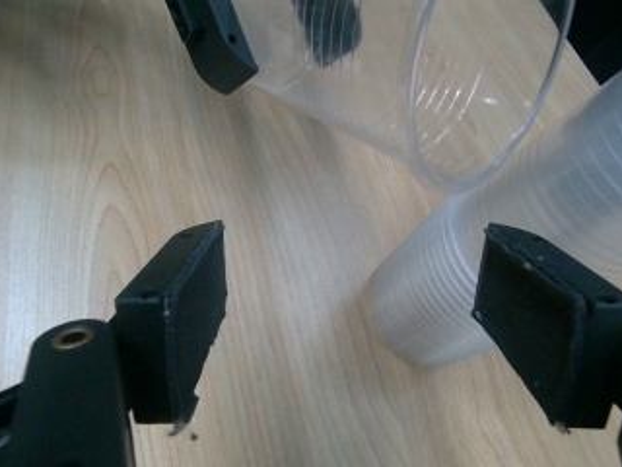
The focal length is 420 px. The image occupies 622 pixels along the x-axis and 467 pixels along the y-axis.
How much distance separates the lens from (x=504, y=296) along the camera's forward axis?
91 millimetres

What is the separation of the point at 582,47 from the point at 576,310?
1480 mm

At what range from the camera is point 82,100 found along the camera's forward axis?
0.847 ft

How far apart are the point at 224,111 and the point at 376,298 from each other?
0.159 meters

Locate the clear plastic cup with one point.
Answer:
(484, 88)

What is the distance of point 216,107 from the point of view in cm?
28.4

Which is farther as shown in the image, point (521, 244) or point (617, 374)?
point (521, 244)

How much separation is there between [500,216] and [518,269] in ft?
0.240

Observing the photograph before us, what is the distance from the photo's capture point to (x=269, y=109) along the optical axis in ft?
0.974

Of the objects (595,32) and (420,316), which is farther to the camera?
(595,32)

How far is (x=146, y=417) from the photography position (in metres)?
0.065

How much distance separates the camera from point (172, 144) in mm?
261

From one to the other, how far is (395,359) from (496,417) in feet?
0.217

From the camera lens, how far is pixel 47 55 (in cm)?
26.6

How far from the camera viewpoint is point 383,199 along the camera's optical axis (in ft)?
0.944

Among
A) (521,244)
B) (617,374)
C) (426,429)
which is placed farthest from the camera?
(426,429)

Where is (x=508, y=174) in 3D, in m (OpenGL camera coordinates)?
(0.073, 0.022, -0.155)

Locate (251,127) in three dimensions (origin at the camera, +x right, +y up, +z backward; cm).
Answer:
(-4.0, 7.2, -28.5)
